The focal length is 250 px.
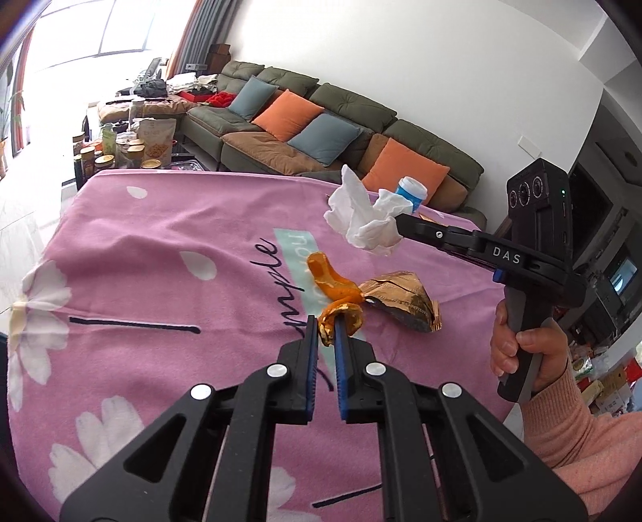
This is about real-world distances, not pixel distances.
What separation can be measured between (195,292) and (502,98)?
193.6 centimetres

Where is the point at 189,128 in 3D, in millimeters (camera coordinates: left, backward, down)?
(1140, -1653, -1102)

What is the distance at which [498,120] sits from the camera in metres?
1.152

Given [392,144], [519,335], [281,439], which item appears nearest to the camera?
[281,439]

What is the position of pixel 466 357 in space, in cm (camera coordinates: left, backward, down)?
(-16.8, -24.0, 11.7)

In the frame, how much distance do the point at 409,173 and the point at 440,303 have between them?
117.8 cm

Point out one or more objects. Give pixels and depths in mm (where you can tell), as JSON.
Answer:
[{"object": "green sofa", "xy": [341, 121], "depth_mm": 1455}, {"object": "orange peel", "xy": [336, 290]}, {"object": "crinkled gold wrapper", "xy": [401, 299], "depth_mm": 228}, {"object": "tissue", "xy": [363, 219], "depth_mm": 177}, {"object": "pink tablecloth", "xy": [161, 249], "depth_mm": 177}]

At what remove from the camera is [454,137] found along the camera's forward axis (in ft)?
4.537

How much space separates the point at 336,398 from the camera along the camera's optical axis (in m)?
0.158

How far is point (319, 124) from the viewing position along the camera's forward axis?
4.893 ft

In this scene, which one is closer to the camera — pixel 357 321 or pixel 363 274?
pixel 357 321

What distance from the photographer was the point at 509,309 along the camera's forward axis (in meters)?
0.161

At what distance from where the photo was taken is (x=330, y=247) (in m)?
0.290

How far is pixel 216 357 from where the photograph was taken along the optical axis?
14.7 centimetres

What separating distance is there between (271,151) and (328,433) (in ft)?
4.772

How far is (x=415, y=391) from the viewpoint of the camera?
0.225 ft

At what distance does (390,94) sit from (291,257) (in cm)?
183.9

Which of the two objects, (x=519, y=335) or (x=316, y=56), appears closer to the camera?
(x=519, y=335)
